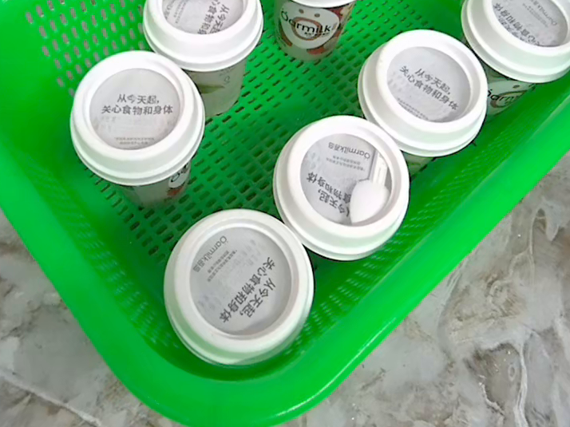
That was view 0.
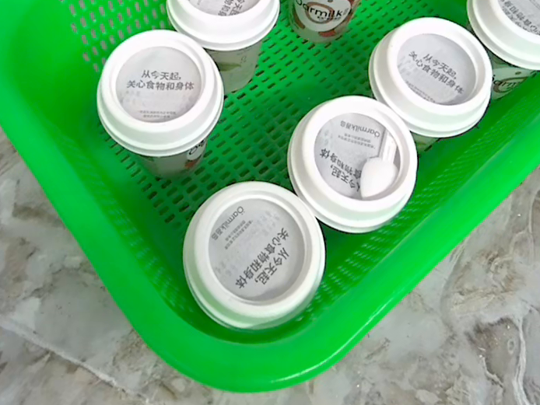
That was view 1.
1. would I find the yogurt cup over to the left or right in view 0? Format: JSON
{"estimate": "left"}
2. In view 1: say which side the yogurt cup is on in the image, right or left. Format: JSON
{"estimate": "left"}
